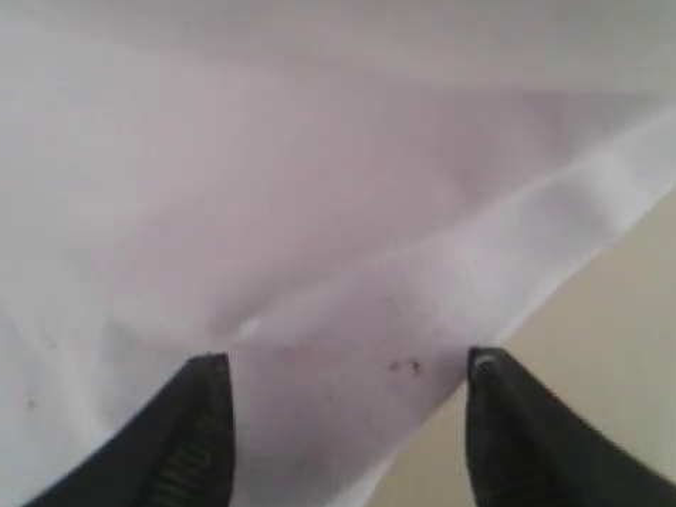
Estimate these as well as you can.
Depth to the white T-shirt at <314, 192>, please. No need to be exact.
around 15 cm
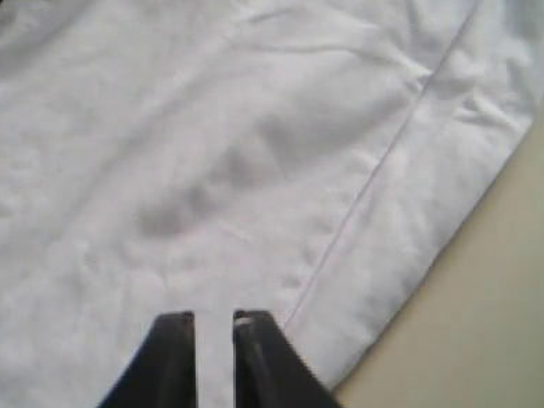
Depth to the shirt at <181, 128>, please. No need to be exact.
around 30 cm
